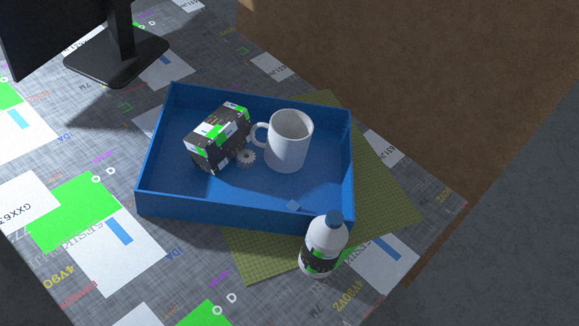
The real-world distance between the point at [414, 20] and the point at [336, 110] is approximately 33.4 cm.
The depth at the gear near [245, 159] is 97.3 cm.
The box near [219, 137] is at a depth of 91.0 cm.
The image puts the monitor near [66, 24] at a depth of 94.4 cm.
